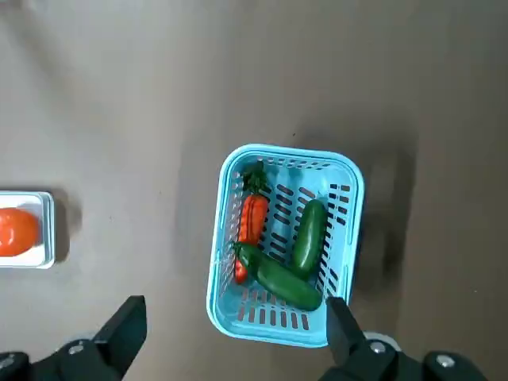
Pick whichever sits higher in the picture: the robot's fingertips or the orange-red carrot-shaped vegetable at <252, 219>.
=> In the picture, the orange-red carrot-shaped vegetable at <252, 219> appears higher than the robot's fingertips.
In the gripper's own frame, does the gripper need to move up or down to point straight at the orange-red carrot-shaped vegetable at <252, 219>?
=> It's down in the gripper's frame.
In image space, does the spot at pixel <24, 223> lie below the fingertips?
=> No.
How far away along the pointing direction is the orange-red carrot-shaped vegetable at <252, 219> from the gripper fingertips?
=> 38.2 centimetres more.
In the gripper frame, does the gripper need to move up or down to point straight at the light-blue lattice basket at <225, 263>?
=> Shift down.
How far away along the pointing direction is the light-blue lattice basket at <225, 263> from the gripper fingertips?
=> 32.2 centimetres more.
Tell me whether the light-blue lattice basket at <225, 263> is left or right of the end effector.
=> Pretty sure it's left.
